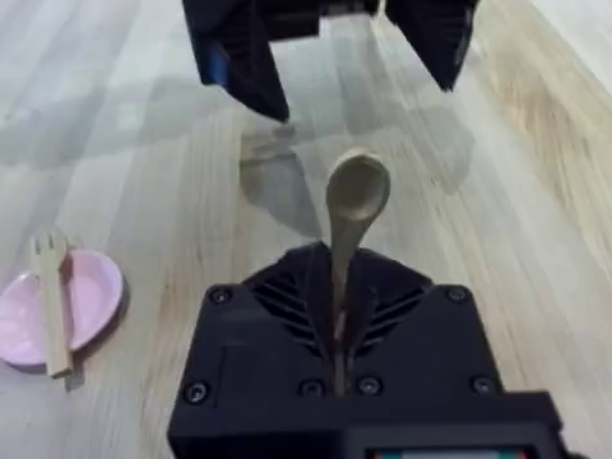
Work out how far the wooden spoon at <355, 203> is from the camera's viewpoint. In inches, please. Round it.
~7 inches
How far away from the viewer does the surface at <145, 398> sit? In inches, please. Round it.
~10 inches
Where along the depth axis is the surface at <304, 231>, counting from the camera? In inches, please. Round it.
~13 inches
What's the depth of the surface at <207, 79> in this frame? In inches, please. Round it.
~11 inches
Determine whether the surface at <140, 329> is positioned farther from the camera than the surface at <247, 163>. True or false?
False
